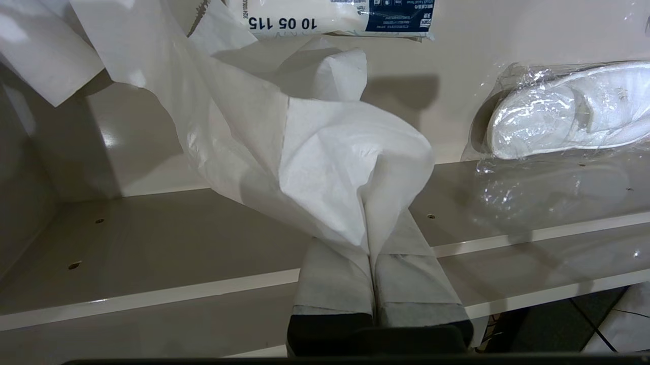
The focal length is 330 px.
Input: What's the distance to the surface at (410, 60) from the camera position? I need it in mm. No need to be exact.
Output: 355
Input: Work out how far the surface at (410, 60) is from the surface at (164, 276). I need it in mm. No need to be exact.
Output: 320
Input: At what distance from the camera does the surface at (598, 149) appear? I need it in mm. No need to be exact.
Output: 442
Input: Is the surface at (141, 304) farther from the camera than the surface at (629, 31)?
Output: no
